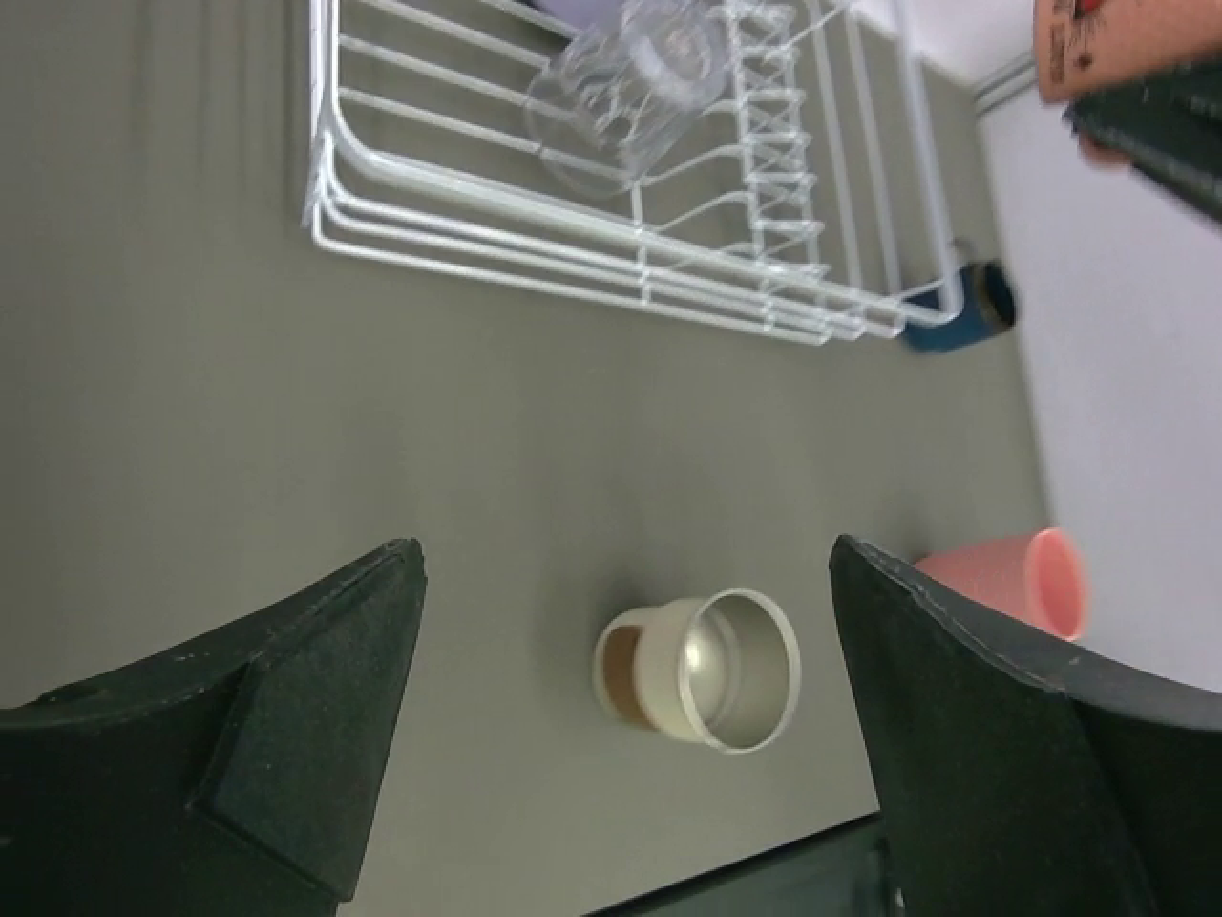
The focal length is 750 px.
Operator: For someone facing the lens head-on, which arm, right or left, could reach the plain pink tumbler near (1028, 577) without crossing their body?
Robot: Left.
Operator: If this photo were flipped horizontally, which side of the cup near (722, 644) would the dark blue mug near (990, 310) appear on, right or left?
Robot: Left.
Operator: If the dark blue mug near (990, 310) is ranked as less distant from the camera than the cup near (722, 644), is that ranking wrong or correct?
Robot: Wrong.
Operator: To approach the cup near (722, 644) from the side away from the plain pink tumbler near (1028, 577), do I come in from the right or left, in the camera view?
Robot: Left.
Operator: If the camera's far clipping plane were pulled steadily inward, which of the dark blue mug near (990, 310) or the cup near (722, 644) would get clipped first?
Robot: The dark blue mug.
